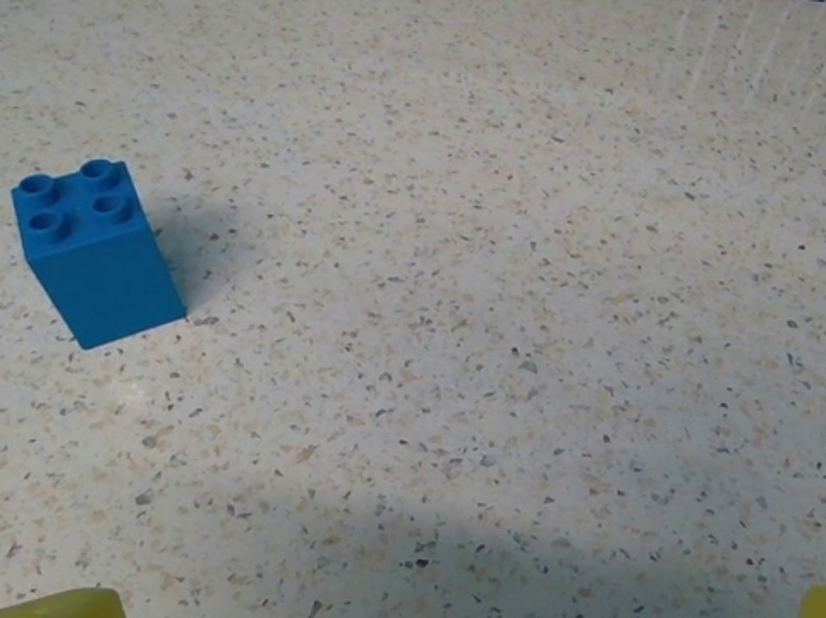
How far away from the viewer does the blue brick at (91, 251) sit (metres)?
0.178
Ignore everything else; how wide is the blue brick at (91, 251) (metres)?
0.032
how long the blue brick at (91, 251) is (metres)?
0.048
